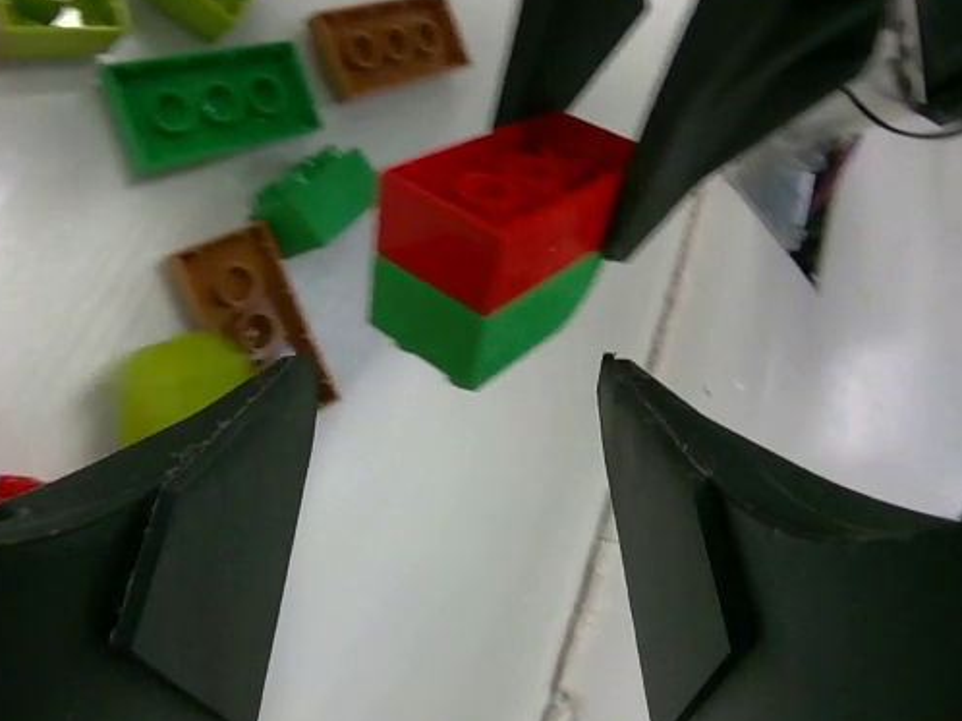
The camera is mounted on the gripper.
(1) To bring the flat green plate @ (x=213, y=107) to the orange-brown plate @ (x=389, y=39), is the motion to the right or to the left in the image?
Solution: Right
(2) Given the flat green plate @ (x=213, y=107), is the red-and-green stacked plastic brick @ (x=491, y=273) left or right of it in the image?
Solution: Right
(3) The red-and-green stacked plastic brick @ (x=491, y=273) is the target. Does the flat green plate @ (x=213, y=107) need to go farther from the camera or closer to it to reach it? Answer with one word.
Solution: Closer
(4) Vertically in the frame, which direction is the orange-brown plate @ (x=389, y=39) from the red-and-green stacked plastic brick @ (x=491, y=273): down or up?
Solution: Up
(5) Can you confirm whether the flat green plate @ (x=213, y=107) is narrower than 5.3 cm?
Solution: Yes
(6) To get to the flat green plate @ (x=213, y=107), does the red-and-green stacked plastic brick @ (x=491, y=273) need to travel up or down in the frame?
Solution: Up
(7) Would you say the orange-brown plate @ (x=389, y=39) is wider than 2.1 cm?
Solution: Yes
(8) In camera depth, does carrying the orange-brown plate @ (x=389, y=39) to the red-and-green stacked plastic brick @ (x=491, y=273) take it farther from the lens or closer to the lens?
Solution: Closer
